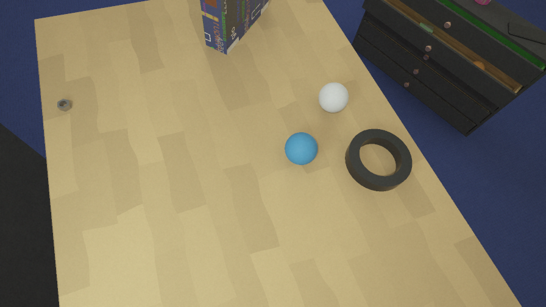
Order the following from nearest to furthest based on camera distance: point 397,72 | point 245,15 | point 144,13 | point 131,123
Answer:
point 131,123, point 245,15, point 144,13, point 397,72

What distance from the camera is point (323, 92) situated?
58.1 centimetres

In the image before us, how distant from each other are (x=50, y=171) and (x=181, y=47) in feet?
1.113

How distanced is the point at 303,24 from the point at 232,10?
0.658 feet

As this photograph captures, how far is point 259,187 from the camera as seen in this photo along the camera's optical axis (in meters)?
0.533

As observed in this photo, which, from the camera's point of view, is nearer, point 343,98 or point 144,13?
point 343,98

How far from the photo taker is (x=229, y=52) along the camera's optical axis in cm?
66.4

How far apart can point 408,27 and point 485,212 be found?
99.4cm

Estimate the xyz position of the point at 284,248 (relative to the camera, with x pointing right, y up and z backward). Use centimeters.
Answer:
(1.8, -14.9, -49.1)

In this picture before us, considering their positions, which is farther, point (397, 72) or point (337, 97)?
point (397, 72)

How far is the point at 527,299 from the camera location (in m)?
1.390

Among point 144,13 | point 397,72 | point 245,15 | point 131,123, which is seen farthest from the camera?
point 397,72

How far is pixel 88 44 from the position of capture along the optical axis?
642 millimetres

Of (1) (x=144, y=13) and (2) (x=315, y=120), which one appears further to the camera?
(1) (x=144, y=13)

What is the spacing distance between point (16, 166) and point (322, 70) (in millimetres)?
883

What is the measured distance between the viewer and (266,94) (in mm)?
624

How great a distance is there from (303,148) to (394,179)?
167 mm

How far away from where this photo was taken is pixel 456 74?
1.488 m

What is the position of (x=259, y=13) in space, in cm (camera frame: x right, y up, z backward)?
(-3.0, 31.9, -71.5)

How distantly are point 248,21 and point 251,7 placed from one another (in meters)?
0.030

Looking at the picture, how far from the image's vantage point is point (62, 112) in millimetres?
566

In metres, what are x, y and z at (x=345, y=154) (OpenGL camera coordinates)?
(0.133, -0.002, -0.573)

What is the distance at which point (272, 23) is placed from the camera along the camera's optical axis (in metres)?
0.717
